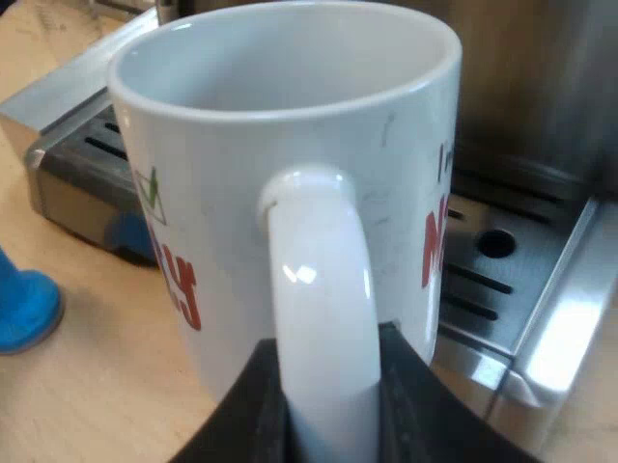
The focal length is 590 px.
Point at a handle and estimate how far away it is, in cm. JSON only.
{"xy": [324, 318], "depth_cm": 9.0}
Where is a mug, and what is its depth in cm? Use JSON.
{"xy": [289, 144], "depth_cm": 11.1}
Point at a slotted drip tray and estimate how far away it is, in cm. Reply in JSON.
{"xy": [503, 279], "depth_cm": 26.1}
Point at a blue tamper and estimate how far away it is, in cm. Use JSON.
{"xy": [24, 309], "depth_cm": 31.9}
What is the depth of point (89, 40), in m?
0.467
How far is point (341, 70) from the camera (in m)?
0.171
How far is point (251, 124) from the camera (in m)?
0.109
